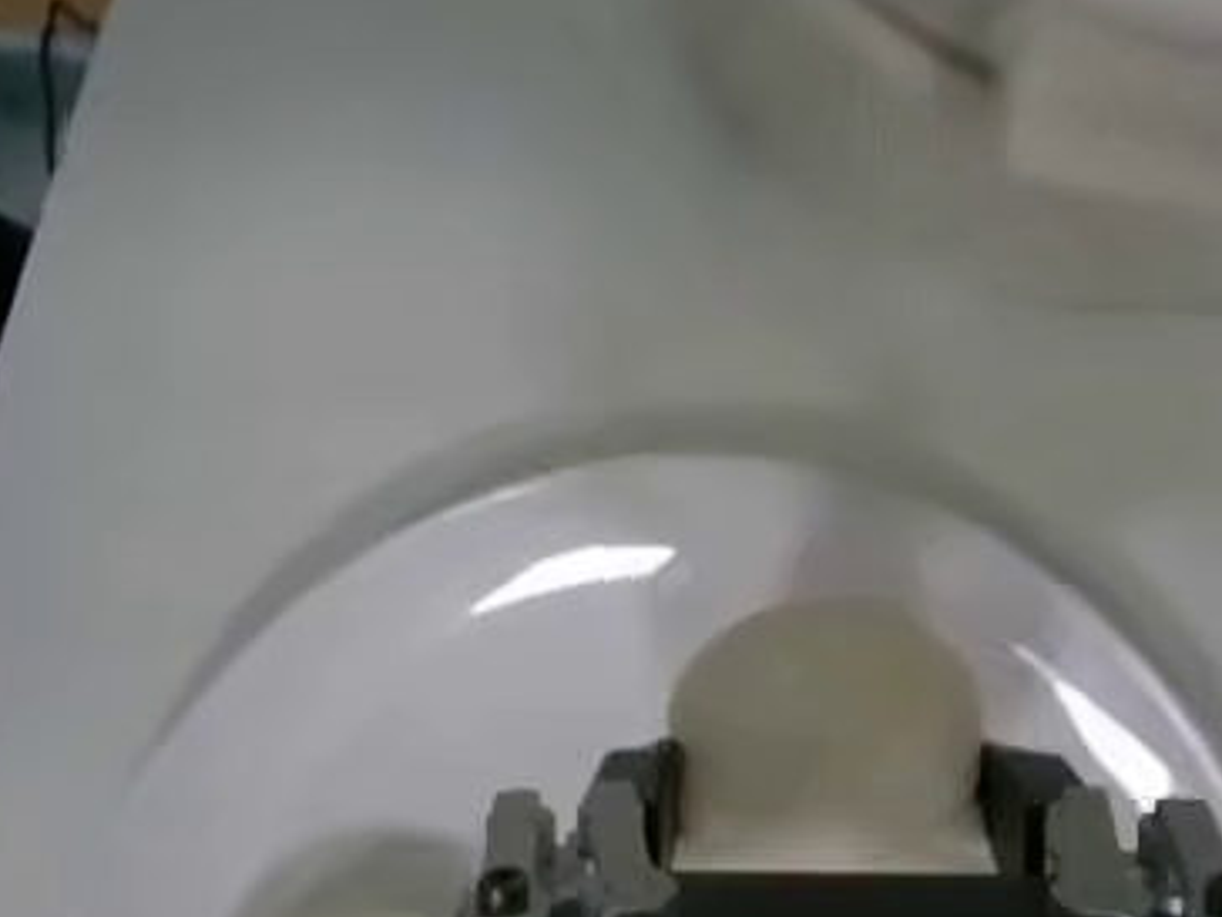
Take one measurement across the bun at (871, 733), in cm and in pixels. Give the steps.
Real span ≈ 6.3 cm
Endpoints: (673, 733), (981, 733)
Apparent span = 981 − 673 = 308 px
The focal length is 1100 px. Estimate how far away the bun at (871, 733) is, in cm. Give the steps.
Distance from the camera = focal length × real span ÷ apparent span = 1100 × 6.3 ÷ 308 = 22.5 cm
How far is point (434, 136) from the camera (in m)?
0.343
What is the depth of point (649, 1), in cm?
35.6
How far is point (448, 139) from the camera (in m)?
0.343
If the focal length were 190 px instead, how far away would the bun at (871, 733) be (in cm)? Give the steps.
Distance from the camera = focal length × real span ÷ apparent span = 190 × 6.3 ÷ 308 = 3.9 cm
